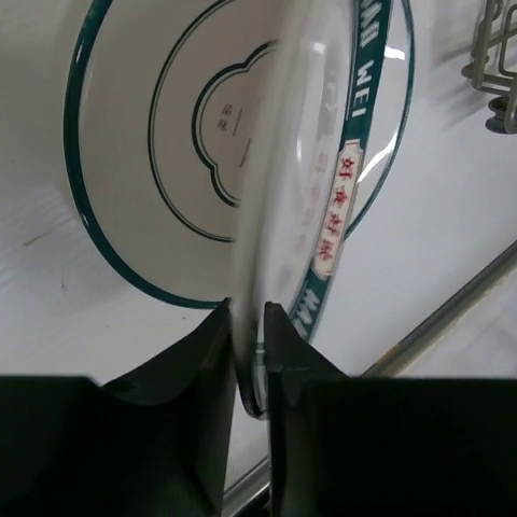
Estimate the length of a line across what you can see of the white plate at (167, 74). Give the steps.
Actual size ≈ 7.7 cm
Edges: (64, 119), (247, 156)
Size in the image = sqrt((247 - 64)^2 + (156 - 119)^2) = 187 px
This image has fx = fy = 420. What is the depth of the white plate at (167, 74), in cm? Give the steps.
Distance = focal length * actual size / size in the image = 420 * 7.7 / 187 = 17.3 cm
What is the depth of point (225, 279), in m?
0.238
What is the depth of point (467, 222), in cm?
39.2
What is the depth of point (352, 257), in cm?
30.5
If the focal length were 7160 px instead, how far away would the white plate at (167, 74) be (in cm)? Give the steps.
Distance = focal length * actual size / size in the image = 7160 * 7.7 / 187 = 294.8 cm
